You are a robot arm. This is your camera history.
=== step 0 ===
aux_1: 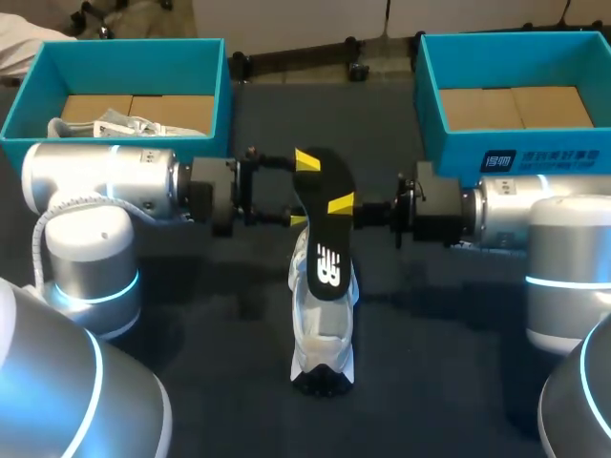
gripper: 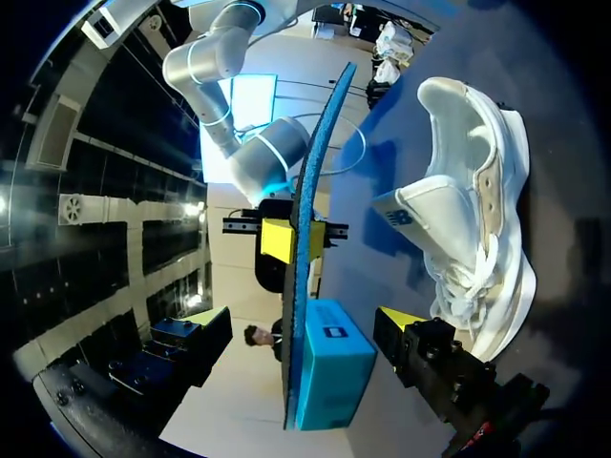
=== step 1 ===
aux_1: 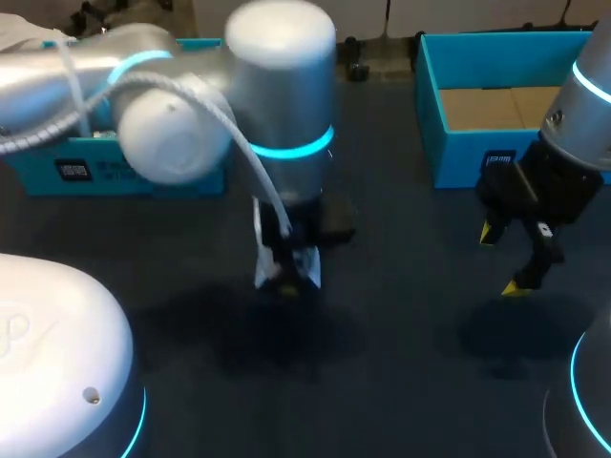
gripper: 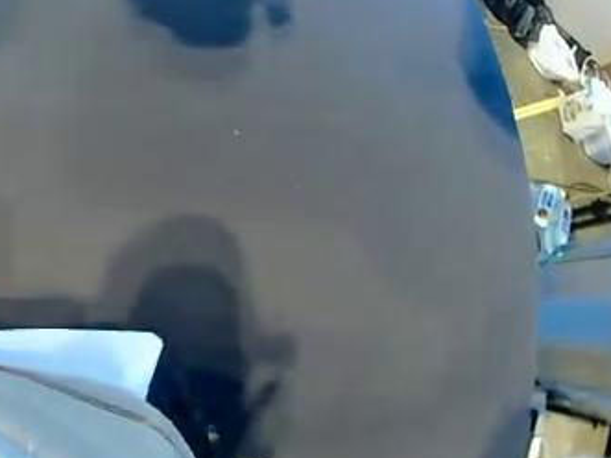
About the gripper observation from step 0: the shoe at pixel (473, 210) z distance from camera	0.09 m.
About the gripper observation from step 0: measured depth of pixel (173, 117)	3.68 m.
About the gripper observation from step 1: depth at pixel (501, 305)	0.33 m.
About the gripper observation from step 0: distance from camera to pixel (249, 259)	2.42 m.
